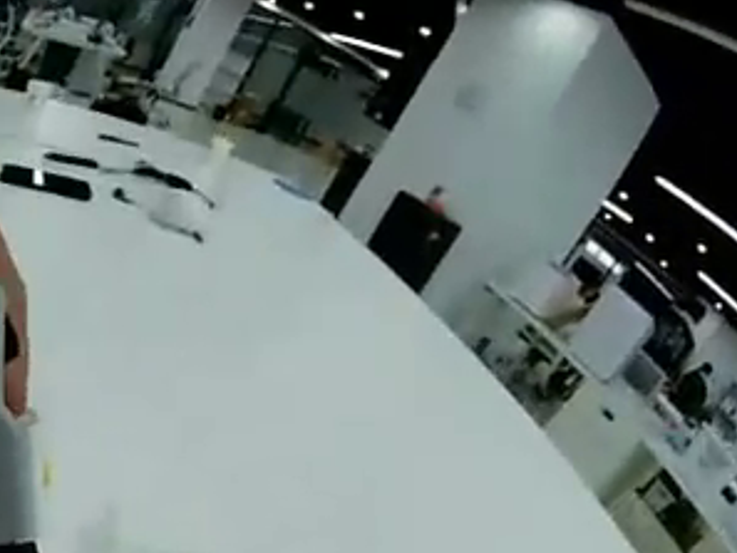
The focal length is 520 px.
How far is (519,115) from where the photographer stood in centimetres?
251.2

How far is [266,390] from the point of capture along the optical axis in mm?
590

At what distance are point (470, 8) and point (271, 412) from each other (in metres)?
2.976

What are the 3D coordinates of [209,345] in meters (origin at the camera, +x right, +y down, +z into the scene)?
(-0.189, 0.082, 0.600)

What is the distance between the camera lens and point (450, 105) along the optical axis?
9.080ft

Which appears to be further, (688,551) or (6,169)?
(688,551)

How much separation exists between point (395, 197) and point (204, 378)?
2233 mm

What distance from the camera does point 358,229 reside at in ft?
9.703

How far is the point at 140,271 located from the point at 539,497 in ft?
2.368

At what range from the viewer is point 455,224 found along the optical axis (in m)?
2.532

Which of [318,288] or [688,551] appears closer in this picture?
[318,288]

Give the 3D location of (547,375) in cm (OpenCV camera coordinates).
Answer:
(138.5, 69.7, 379.4)

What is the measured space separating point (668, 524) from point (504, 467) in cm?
411.1

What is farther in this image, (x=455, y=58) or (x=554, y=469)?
(x=455, y=58)

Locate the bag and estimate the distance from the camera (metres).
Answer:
(112, 551), 0.289 metres

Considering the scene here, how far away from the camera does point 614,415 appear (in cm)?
205.6

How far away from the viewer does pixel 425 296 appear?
8.517 feet

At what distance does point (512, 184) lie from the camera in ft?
8.287
